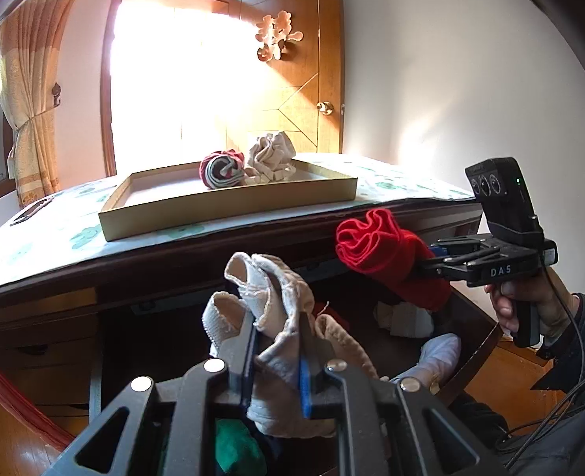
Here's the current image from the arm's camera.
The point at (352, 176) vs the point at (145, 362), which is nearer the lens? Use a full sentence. Of the point at (352, 176) and the point at (145, 362), the shallower in depth is the point at (145, 362).
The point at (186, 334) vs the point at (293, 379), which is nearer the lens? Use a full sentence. Of the point at (186, 334) and the point at (293, 379), the shallower in depth is the point at (293, 379).
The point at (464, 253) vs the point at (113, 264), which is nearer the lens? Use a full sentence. Of the point at (464, 253) and the point at (113, 264), the shallower in depth is the point at (113, 264).
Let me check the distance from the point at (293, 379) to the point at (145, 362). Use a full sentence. The actual distance between the point at (293, 379) and the point at (145, 362) is close to 0.231 m.
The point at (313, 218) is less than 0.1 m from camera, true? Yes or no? No
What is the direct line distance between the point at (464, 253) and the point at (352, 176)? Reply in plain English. Straight-line distance, the point at (464, 253) to the point at (352, 176): 0.165 m.
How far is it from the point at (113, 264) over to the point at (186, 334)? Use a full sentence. The vector from the point at (113, 264) to the point at (186, 334) has a length of 0.155 m.
